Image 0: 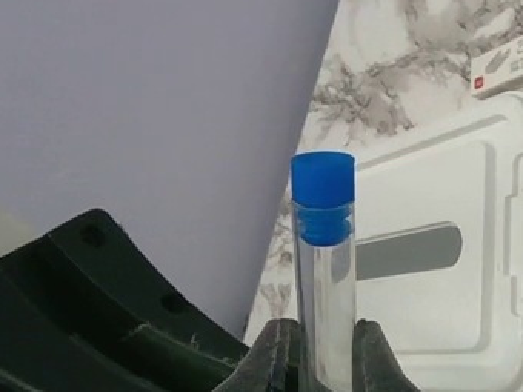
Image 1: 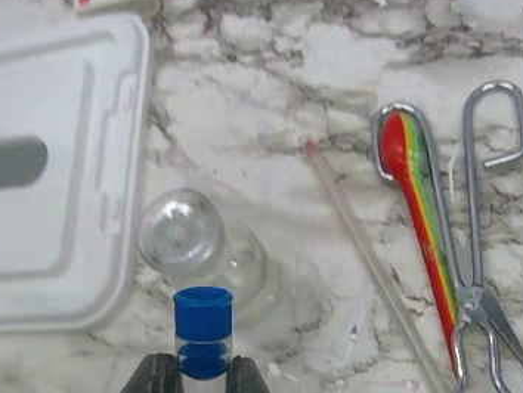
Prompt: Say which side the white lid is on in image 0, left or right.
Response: right

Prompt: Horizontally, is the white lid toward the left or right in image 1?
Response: left

